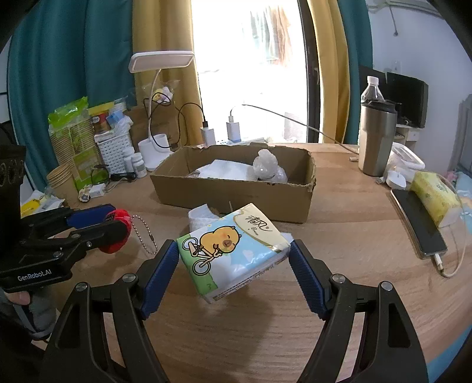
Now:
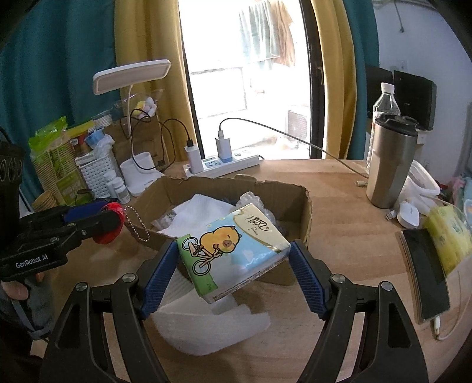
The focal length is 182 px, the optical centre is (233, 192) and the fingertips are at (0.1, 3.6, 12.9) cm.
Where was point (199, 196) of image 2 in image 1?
[219, 161]
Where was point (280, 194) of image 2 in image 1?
[287, 158]
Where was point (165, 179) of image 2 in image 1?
[186, 149]
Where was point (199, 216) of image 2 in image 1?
[222, 172]
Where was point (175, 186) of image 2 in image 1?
[195, 155]
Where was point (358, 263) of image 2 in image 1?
[357, 210]
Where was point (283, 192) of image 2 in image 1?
[289, 155]
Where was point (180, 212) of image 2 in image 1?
[204, 171]
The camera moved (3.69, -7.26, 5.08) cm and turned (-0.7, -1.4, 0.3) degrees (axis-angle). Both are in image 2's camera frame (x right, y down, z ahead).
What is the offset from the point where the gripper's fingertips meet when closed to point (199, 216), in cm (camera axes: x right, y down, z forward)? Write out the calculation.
In image 1: (222, 172)
Lens distortion: small
Corrected for the turn = (222, 172) rotated by (0.7, 1.4, -0.3) degrees = (226, 170)
Parallax in y = 170 - 216 = -46 px
Pixels from centre = 170 - 192 = -22 px
Depth = (focal length * move down - pixels from centre * move ahead) / parallax = (182 * (-7.26) - (-22) * 5.08) / (-46) = (-1321.32 - (-111.76)) / (-46) = -1209.56 / (-46) = 26.3 cm
Right of the camera = (x - centre x) * depth / focal length = (199 - 233) * 26.3 / 182 = -4.9 cm
Down from the camera = (y - centre y) * depth / focal length = (216 - 192) * 26.3 / 182 = 3.5 cm
Offset = (right, down, depth) - fingertips = (-4.9, 3.5, 26.3) - (0.1, 3.6, 12.9) = (-5.0, -0.1, 13.4) cm
If I closed now, would that point be between the fingertips? no
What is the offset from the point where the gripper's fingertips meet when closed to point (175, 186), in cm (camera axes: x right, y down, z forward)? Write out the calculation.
In image 1: (195, 155)
Lens distortion: small
Corrected for the turn = (195, 155) rotated by (0.7, 1.4, -0.3) degrees = (199, 153)
Parallax in y = 153 - 186 = -33 px
Pixels from centre = 153 - 192 = -39 px
Depth = (focal length * move down - pixels from centre * move ahead) / parallax = (182 * (-7.26) - (-39) * 5.08) / (-33) = (-1321.32 - (-198.12)) / (-33) = -1123.2 / (-33) = 34.0 cm
Right of the camera ~ -11.2 cm
Down from the camera ~ -1.3 cm
Offset = (right, down, depth) - fingertips = (-11.2, -1.3, 34.0) - (0.1, 3.6, 12.9) = (-11.3, -4.9, 21.1) cm
If I closed now, would that point be between the fingertips? no
